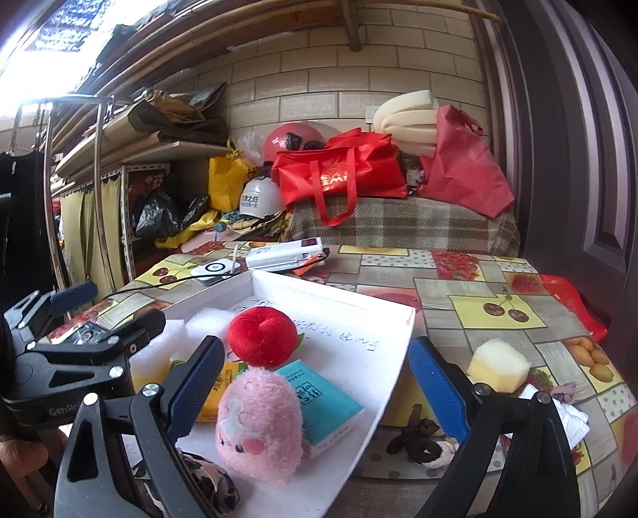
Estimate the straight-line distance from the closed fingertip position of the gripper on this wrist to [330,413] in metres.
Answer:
0.07

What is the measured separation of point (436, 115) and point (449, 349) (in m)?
0.71

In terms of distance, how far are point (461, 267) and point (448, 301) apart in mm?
150

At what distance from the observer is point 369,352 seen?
25.4 centimetres

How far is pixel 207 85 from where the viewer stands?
3.065ft

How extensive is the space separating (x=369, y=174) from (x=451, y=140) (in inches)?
10.86

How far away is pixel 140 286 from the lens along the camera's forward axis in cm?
38.8

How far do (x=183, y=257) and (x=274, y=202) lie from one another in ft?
1.43

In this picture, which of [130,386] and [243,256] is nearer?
[130,386]

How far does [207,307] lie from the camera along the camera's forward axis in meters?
0.31

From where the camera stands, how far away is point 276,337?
0.21 m

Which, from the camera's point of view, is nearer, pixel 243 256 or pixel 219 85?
pixel 243 256

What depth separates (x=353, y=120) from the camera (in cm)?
91.0

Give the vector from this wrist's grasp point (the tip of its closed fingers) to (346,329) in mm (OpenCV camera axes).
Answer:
(36, 37, 165)

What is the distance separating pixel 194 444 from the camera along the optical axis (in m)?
0.14

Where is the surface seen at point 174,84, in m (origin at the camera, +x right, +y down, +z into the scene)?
(-0.877, -1.146, 0.996)

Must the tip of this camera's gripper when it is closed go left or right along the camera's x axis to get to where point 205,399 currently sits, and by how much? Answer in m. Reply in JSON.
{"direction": "left", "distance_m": 0.047}

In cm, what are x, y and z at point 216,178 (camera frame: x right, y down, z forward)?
(-38.5, -35.0, 84.6)

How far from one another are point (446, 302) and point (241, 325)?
307 mm

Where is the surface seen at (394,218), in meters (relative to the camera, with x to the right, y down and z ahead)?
(0.229, -0.149, 0.684)

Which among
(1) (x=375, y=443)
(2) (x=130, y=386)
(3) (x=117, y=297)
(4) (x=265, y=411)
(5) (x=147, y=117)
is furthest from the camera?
(5) (x=147, y=117)

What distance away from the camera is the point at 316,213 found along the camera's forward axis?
2.454ft

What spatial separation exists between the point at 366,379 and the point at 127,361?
198 mm

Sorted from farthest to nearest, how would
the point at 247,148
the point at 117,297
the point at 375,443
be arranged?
1. the point at 247,148
2. the point at 117,297
3. the point at 375,443

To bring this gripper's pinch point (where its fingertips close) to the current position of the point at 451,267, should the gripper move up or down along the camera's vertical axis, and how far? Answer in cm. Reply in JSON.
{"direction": "up", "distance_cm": 4.0}

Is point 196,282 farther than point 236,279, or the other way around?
point 196,282

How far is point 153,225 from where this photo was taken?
2.827 feet
